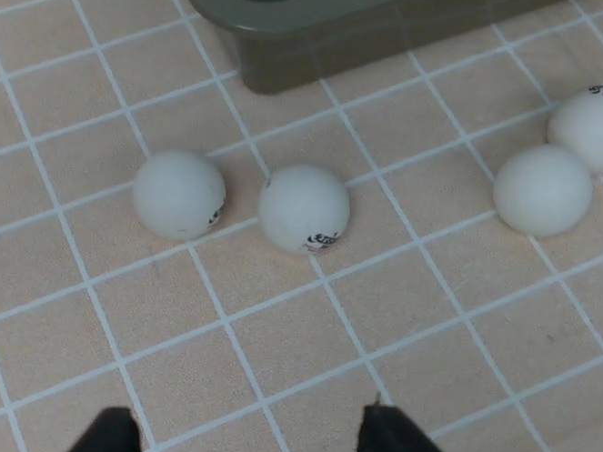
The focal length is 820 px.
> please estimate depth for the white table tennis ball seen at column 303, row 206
About 33.7 centimetres from the camera.
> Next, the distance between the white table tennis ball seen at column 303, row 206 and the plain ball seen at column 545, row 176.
I get 10.4 centimetres.
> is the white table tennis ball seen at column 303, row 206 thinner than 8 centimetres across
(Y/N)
Y
